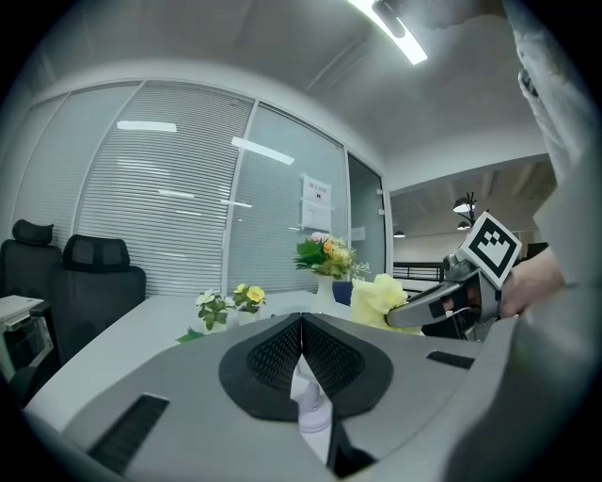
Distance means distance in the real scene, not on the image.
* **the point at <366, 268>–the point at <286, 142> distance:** 50 inches.
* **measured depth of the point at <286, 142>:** 44 inches.
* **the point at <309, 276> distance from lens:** 45 inches.
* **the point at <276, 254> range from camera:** 40 inches.
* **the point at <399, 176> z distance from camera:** 79 inches.
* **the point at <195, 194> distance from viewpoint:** 29 inches.
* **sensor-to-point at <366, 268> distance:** 17 inches.
